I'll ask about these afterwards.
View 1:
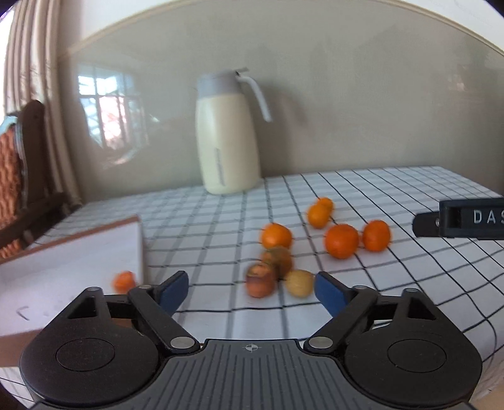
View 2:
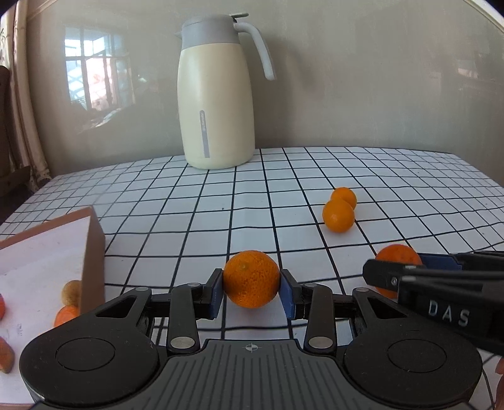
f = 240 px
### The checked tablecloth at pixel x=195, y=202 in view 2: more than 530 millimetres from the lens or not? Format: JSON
{"value": false}

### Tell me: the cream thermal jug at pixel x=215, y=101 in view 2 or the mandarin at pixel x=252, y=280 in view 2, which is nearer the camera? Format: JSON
{"value": "mandarin"}

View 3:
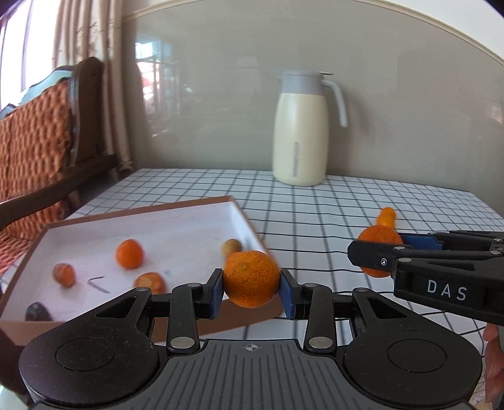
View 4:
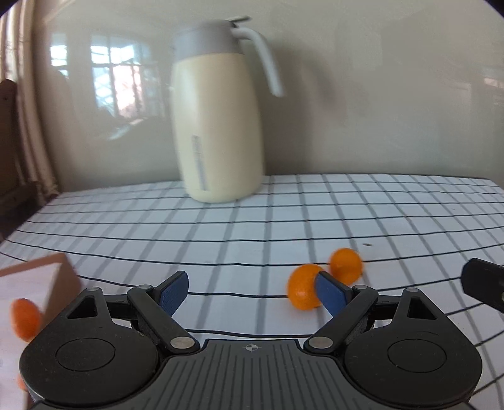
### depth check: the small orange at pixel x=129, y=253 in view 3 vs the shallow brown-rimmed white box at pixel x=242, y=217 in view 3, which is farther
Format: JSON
{"value": "shallow brown-rimmed white box"}

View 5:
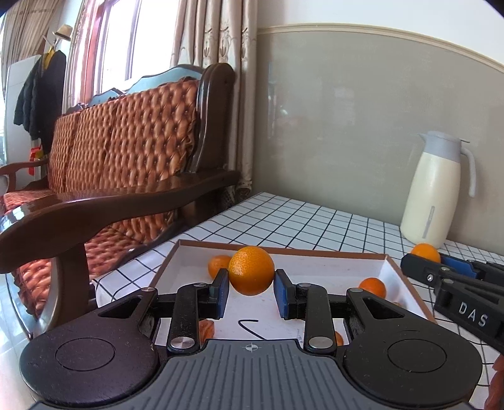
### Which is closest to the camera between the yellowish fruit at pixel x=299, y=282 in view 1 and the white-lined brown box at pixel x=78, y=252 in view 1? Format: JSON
{"value": "yellowish fruit"}

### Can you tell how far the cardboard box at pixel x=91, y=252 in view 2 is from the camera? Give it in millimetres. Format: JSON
{"value_mm": 174}

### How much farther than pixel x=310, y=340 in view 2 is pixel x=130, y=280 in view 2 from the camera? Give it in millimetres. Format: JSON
{"value_mm": 132}

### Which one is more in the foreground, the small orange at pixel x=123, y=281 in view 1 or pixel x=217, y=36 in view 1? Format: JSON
{"value": "small orange at pixel x=123, y=281 in view 1"}

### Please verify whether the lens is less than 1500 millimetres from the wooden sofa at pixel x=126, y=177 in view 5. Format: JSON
{"value": true}

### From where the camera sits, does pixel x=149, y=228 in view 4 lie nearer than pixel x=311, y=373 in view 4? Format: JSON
{"value": false}

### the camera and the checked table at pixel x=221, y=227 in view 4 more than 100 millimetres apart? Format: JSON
{"value": true}

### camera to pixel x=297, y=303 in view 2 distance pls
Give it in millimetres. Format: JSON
{"value_mm": 100}

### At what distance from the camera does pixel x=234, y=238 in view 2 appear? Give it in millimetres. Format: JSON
{"value_mm": 241}

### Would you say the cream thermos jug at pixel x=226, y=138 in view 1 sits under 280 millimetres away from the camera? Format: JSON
{"value": false}

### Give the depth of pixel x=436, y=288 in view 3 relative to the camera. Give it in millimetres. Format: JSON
{"value_mm": 79}

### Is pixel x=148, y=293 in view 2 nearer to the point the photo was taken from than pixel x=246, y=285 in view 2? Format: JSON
{"value": true}

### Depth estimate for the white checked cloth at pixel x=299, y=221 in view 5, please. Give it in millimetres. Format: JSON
{"value_mm": 554}

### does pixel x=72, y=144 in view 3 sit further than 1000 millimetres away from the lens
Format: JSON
{"value": false}

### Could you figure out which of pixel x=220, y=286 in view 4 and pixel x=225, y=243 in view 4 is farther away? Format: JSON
{"value": "pixel x=225, y=243 in view 4"}

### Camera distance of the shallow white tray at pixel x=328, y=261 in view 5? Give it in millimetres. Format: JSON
{"value_mm": 340}

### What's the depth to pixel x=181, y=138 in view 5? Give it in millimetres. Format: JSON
{"value_mm": 622}

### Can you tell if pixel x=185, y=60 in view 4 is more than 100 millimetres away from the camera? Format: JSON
{"value": true}

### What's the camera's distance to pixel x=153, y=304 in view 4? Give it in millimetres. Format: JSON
{"value_mm": 81}

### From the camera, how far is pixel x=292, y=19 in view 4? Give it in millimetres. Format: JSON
{"value_mm": 310}

